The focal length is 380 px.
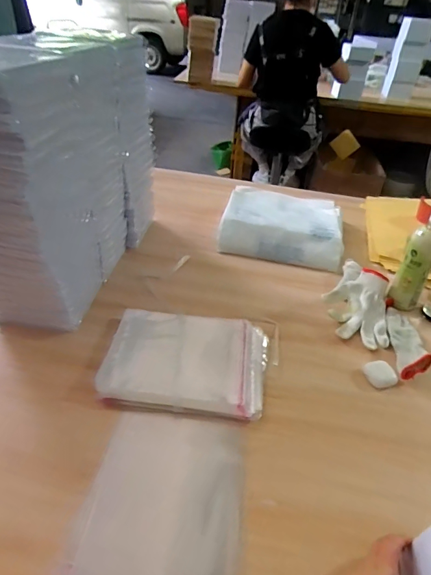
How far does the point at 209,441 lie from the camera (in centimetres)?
57.5

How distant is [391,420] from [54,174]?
642mm

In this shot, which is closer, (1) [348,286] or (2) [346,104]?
(1) [348,286]

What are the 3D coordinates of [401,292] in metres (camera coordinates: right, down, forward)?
(0.391, 0.010, 0.805)

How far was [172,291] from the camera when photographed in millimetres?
839

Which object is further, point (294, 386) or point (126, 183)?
point (126, 183)

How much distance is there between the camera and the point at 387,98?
2.479 metres

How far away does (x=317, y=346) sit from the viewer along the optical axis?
0.717m

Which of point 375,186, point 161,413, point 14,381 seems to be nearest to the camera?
point 161,413

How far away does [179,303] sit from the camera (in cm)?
80.8

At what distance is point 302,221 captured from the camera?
973 mm

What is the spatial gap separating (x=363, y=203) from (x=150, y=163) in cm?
70.4

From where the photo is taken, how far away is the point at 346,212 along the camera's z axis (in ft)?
3.883

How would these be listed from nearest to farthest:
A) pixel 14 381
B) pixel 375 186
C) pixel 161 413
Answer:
pixel 161 413, pixel 14 381, pixel 375 186

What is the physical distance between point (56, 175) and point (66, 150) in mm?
48

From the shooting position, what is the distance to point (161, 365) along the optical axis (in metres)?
0.613

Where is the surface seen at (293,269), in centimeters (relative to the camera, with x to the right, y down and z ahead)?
(18.7, -4.5, 92.4)

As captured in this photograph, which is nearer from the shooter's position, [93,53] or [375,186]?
[93,53]

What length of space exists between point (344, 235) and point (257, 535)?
810 mm

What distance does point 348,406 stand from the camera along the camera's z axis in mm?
631

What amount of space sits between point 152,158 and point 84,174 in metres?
0.306

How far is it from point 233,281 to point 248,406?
14.44 inches

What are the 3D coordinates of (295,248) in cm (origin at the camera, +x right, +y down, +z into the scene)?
(19.1, -9.4, 92.0)
